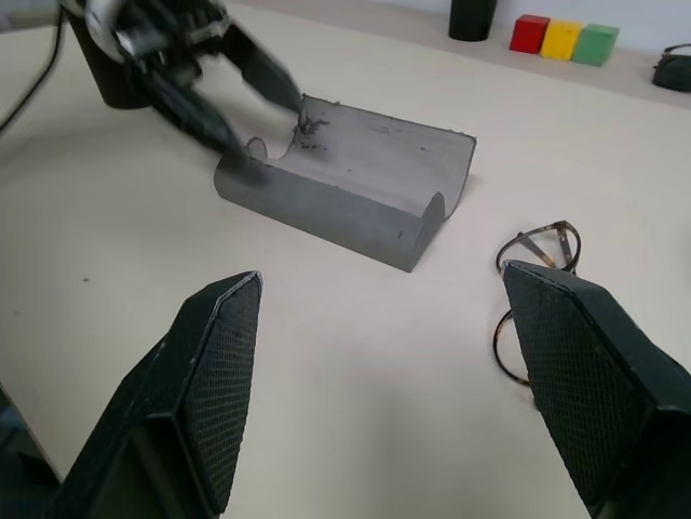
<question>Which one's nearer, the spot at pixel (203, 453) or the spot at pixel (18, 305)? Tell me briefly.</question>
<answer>The spot at pixel (203, 453) is in front.</answer>
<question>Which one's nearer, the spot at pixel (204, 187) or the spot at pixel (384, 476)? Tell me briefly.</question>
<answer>The spot at pixel (384, 476) is in front.</answer>
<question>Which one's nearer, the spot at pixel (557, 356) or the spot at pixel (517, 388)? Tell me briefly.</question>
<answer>The spot at pixel (557, 356) is in front.</answer>
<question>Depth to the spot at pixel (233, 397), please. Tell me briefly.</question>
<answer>About 8 centimeters from the camera.</answer>
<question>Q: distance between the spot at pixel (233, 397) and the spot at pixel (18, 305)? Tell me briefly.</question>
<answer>Somewhere around 23 centimeters.</answer>
